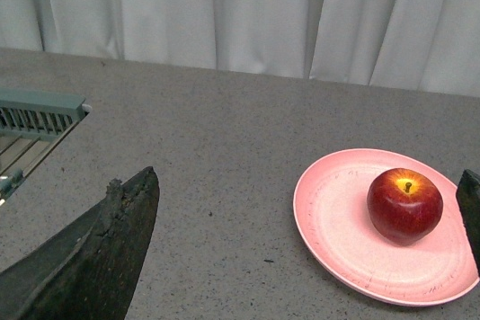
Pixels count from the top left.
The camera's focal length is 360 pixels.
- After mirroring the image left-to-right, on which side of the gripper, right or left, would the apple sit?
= left
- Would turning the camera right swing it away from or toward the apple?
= toward
